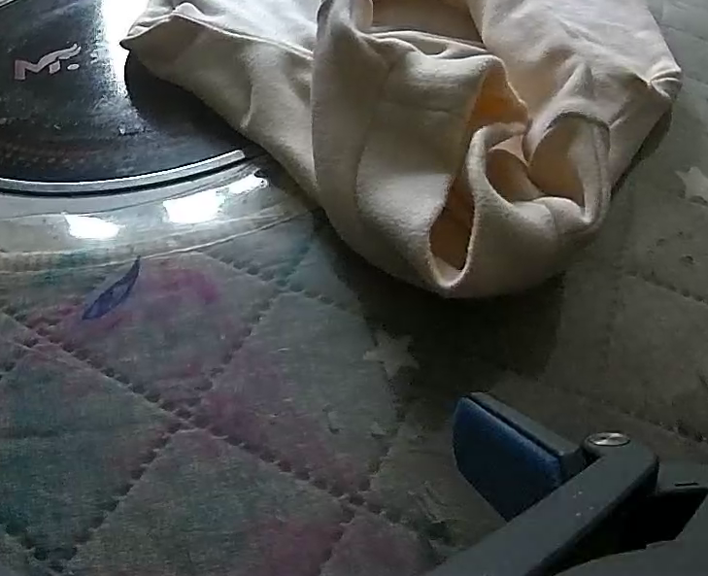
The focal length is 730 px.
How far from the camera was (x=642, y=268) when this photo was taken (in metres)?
0.247

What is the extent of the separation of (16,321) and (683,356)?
216mm

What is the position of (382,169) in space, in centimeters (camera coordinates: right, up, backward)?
(1.0, 3.8, -23.3)

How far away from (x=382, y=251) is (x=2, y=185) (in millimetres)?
159

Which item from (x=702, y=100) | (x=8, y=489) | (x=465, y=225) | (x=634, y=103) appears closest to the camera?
(x=8, y=489)

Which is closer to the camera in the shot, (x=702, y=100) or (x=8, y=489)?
(x=8, y=489)

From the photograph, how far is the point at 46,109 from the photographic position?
308 mm

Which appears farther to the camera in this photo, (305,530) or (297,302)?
(297,302)

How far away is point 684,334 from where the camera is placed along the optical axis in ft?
0.743

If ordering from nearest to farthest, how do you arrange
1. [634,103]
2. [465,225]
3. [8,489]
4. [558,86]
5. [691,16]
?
1. [8,489]
2. [465,225]
3. [558,86]
4. [634,103]
5. [691,16]

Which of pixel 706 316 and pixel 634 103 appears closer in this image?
pixel 706 316

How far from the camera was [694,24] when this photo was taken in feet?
1.319

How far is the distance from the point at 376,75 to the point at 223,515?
6.12 inches

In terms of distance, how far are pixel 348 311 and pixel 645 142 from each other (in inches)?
6.68

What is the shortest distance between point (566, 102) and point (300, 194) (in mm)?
102

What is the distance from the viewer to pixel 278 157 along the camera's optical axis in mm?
272

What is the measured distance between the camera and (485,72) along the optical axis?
23.7cm

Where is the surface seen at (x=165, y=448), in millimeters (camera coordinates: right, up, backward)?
(-50, -44, -187)

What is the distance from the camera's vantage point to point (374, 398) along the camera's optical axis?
203 millimetres

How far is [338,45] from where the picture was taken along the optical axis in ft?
0.831

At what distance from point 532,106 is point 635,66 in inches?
4.66

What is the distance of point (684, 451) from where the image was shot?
0.195 m

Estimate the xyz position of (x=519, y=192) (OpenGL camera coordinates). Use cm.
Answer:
(5.4, 3.0, -22.8)
